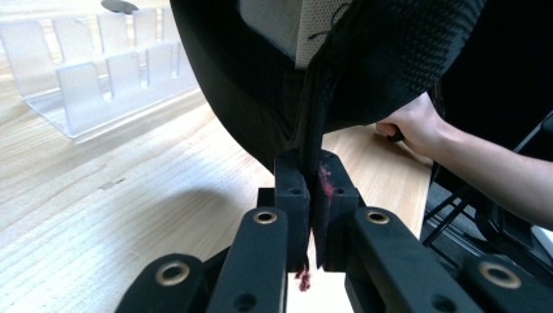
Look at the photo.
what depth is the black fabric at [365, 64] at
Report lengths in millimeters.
77 mm.
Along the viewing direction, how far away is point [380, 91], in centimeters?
8.3 cm.
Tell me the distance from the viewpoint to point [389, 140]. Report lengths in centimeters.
41.2 cm.
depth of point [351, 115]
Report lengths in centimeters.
9.2 cm.
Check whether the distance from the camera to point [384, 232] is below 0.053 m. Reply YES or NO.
NO.
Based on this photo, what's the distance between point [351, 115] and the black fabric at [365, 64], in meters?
0.019 m.
